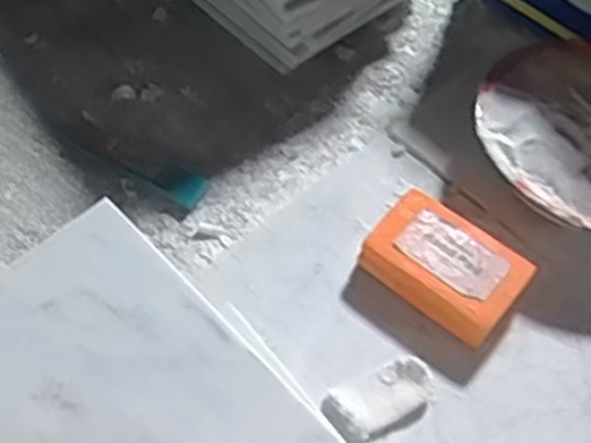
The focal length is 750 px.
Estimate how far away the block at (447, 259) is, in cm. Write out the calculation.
Opposite edges: (380, 219), (511, 310)
True size ≈ 10.2 cm
Apparent size = √((511 - 380)² + (310 - 219)²) = 160 px
Distance from the camera = focal length × true size / apparent size = 750 × 10.2 / 160 = 47.8 cm
